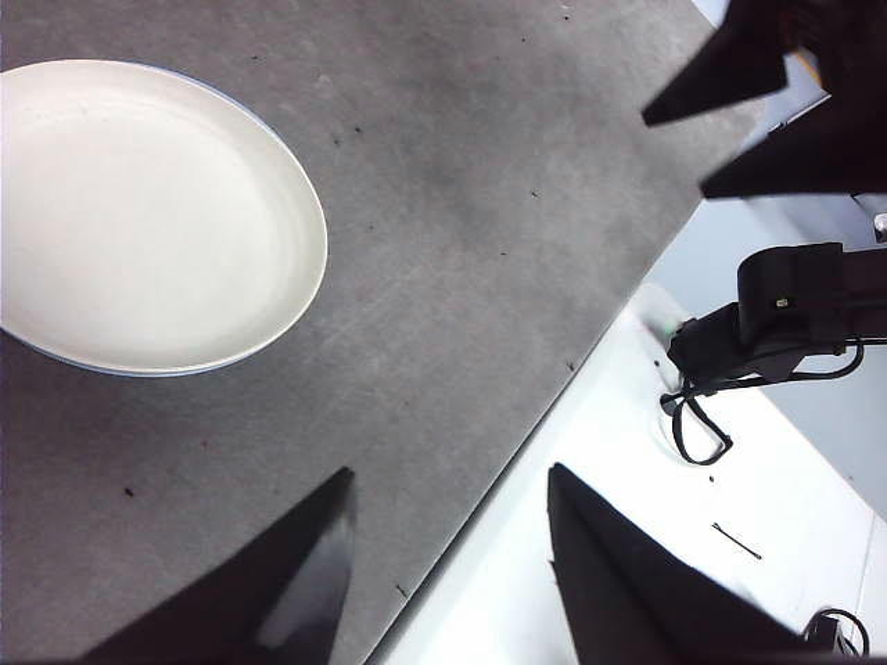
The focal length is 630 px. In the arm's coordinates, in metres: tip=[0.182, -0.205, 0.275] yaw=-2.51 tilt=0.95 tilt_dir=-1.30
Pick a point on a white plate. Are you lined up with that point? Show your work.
White plate: pixel (164, 229)
Spot straight below the gripper: (241, 609)
Error right in the picture ≈ -0.078 m
Error up in the picture ≈ 0.196 m
Picture right, in the arm's axes = (cos(yaw), sin(yaw)) = (cos(-2.51), sin(-2.51)) = (-0.807, -0.590)
Picture up, in the arm's axes = (-sin(yaw), cos(yaw)) = (0.590, -0.807)
Move = error right · picture right + error up · picture up = -0.078 · (-0.807, -0.590) + 0.196 · (0.590, -0.807) = (0.179, -0.112) m
Goal = tip + move = (0.182, -0.205) + (0.179, -0.112) = (0.361, -0.317) m
Length of the move = √(0.179² + (-0.112)²) = 0.211 m
Lined up (within 0.02 m)? 0.211 ≥ 0.02, so no
